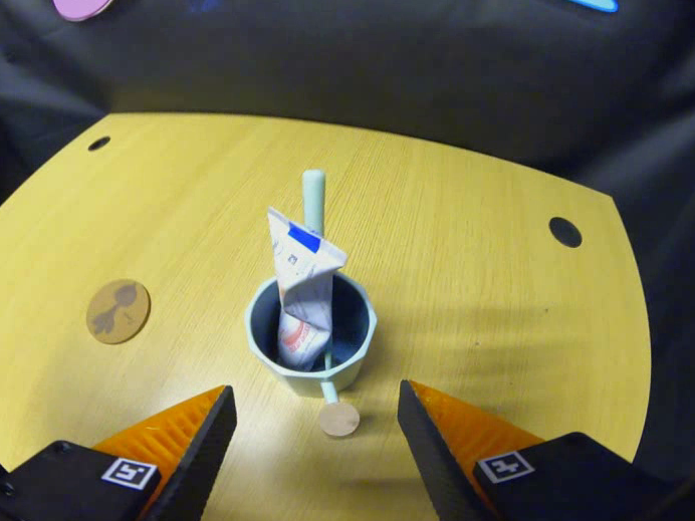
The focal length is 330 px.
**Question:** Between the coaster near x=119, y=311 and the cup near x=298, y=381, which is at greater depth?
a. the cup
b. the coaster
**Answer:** b

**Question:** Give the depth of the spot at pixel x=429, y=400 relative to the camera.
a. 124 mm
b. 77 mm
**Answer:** a

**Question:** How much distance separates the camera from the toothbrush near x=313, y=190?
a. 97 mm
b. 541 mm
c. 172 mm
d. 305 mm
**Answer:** c

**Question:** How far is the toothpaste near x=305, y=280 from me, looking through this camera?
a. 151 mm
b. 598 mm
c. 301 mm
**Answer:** a

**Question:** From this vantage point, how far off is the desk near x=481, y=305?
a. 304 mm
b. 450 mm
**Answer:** a

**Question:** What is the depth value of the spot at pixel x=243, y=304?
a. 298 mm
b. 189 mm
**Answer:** a

